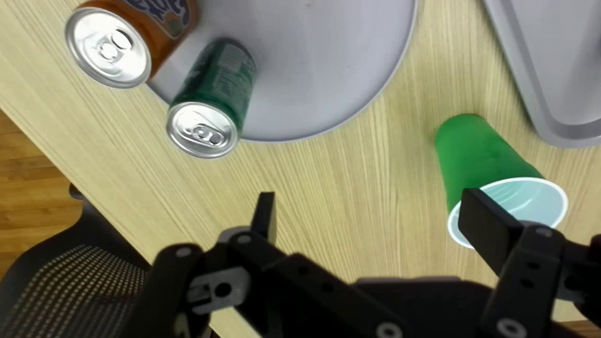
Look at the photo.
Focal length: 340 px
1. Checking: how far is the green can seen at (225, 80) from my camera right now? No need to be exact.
Somewhere near 27 cm.
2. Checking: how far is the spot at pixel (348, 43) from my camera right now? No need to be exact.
Somewhere near 31 cm.
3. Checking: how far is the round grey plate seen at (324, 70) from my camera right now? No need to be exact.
Somewhere near 33 cm.
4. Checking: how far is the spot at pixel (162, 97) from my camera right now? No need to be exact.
Somewhere near 34 cm.
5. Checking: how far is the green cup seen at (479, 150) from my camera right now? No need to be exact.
Somewhere near 31 cm.
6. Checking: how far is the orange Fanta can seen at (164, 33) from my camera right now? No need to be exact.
Somewhere near 23 cm.
